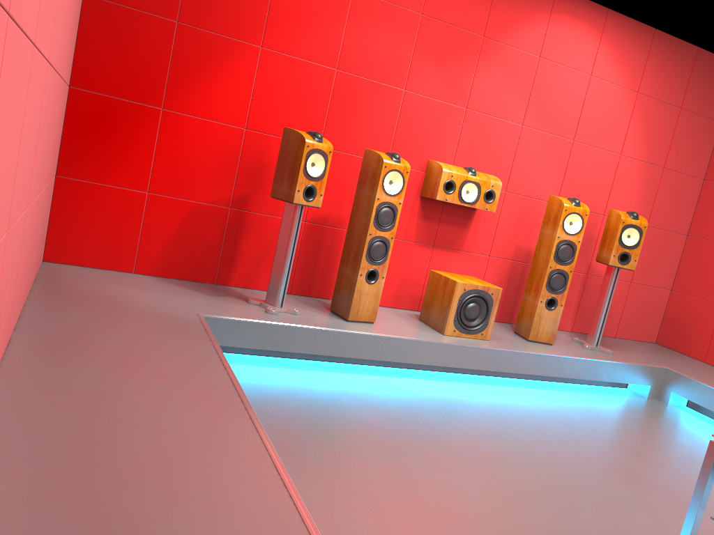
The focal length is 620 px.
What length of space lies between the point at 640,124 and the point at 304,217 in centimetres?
291

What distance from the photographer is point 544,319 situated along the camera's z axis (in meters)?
4.37

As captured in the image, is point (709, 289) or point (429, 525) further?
point (709, 289)

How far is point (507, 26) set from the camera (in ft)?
14.3

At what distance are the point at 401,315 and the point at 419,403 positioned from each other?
103 cm

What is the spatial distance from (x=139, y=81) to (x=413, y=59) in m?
1.76

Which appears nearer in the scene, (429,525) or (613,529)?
(429,525)

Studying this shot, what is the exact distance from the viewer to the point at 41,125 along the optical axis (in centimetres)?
217

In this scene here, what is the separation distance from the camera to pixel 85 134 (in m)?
3.49

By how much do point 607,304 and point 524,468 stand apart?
2.21 meters

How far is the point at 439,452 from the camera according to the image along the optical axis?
2.75m

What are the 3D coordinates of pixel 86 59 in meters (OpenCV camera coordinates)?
(-1.49, -1.15, 3.42)

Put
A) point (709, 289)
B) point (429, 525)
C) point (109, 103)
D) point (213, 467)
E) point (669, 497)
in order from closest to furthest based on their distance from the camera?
point (213, 467) < point (429, 525) < point (669, 497) < point (109, 103) < point (709, 289)

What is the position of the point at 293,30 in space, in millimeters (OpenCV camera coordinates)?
(-388, -1461, 3805)

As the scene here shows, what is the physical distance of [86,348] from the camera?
2349 mm

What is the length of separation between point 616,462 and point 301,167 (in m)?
2.24

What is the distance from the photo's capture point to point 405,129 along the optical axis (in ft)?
13.9

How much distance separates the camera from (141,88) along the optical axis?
3.55m

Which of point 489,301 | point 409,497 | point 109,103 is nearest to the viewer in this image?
point 409,497

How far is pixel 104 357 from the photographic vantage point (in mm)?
2298

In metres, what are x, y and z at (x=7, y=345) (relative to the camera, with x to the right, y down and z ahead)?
(-1.25, 0.28, 2.21)

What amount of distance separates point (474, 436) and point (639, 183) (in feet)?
10.3

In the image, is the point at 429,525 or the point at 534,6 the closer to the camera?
the point at 429,525
